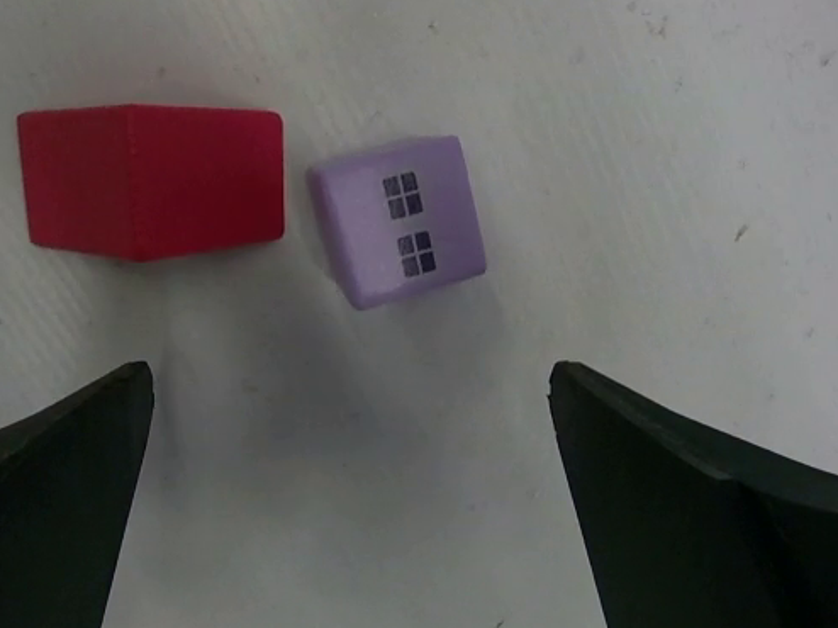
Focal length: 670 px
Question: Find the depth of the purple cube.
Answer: 13.5 cm

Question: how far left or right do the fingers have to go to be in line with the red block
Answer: 4.0 cm left

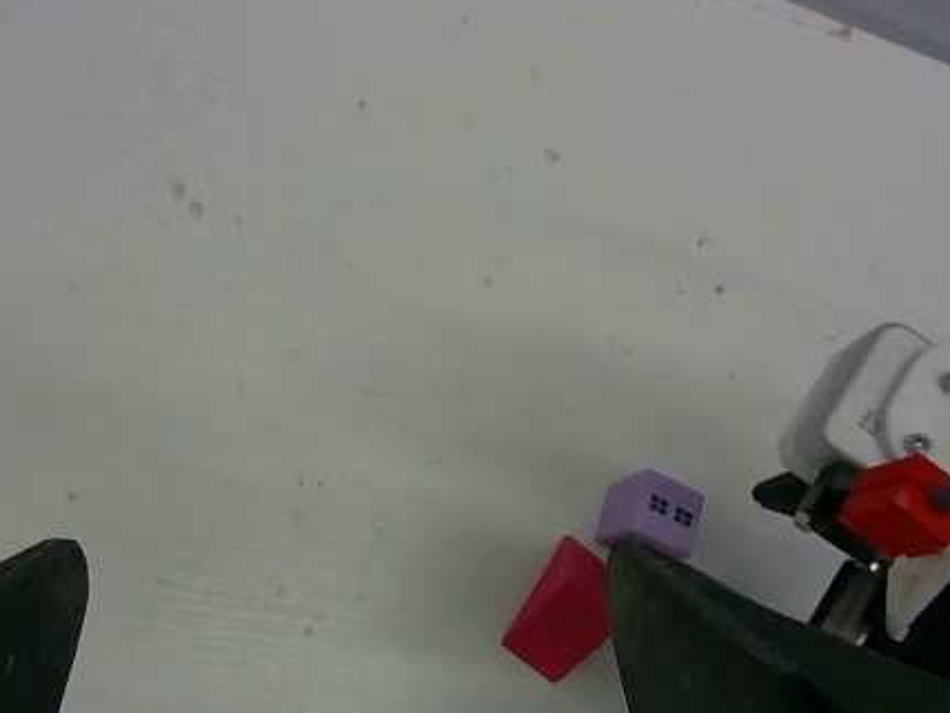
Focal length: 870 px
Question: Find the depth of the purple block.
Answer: 36.3 cm

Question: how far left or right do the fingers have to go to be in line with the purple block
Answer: 12.2 cm right

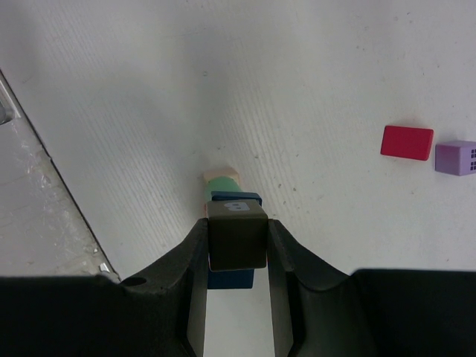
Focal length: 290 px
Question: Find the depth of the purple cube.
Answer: 28.5 cm

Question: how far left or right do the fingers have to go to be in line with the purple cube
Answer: 21.0 cm right

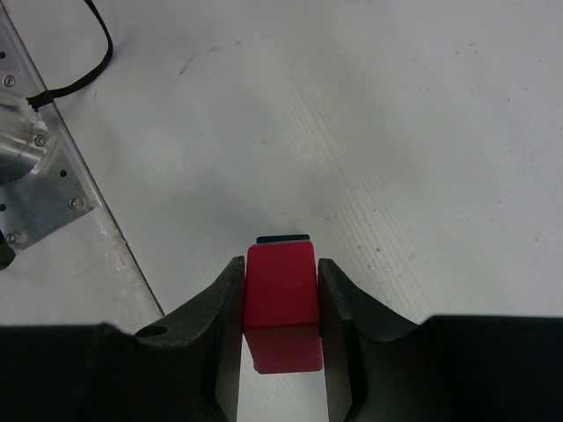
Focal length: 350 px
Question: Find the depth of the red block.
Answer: 12.3 cm

